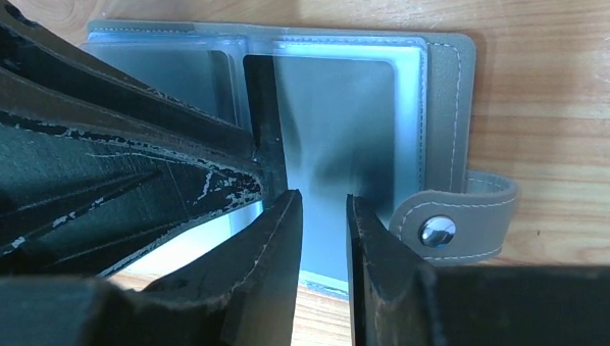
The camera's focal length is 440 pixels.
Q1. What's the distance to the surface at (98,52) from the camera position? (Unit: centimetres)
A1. Approximately 18.0 centimetres.

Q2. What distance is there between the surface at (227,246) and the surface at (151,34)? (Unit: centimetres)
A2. Approximately 10.7 centimetres.

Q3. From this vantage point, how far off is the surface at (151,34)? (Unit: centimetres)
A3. Approximately 16.8 centimetres.

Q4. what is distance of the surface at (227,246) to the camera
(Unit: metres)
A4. Approximately 0.098 metres.

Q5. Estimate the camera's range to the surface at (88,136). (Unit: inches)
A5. Approximately 4.3 inches.

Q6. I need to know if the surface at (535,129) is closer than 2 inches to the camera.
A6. No.

